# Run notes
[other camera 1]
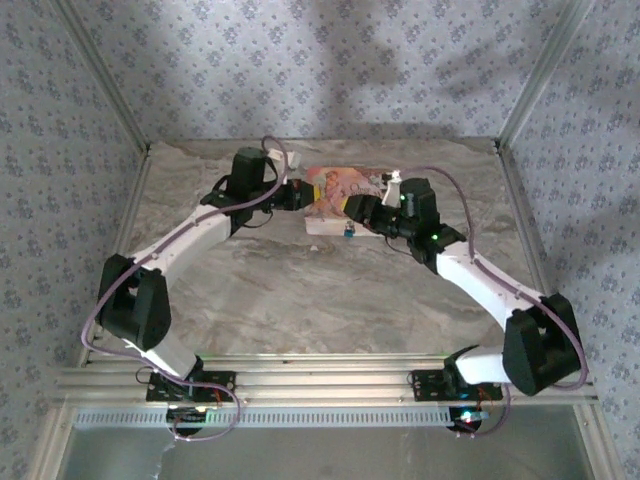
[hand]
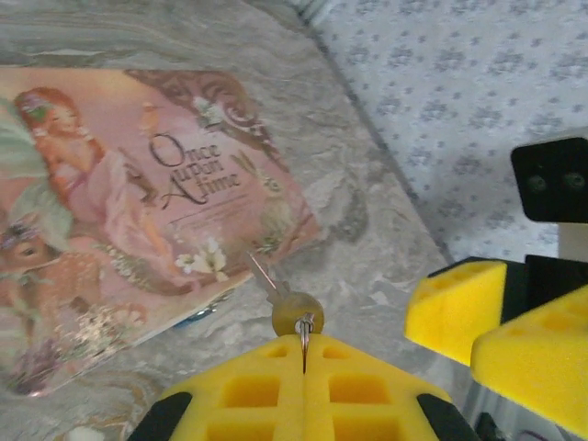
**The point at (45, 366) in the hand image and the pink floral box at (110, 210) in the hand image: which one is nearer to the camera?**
point at (45, 366) in the hand image

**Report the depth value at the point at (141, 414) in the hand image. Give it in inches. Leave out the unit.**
10.2

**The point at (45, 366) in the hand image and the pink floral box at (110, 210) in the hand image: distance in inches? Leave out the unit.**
3.5

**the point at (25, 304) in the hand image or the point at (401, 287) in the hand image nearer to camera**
point at (25, 304) in the hand image

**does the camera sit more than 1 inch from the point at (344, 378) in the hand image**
yep

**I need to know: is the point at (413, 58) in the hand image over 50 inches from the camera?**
nope

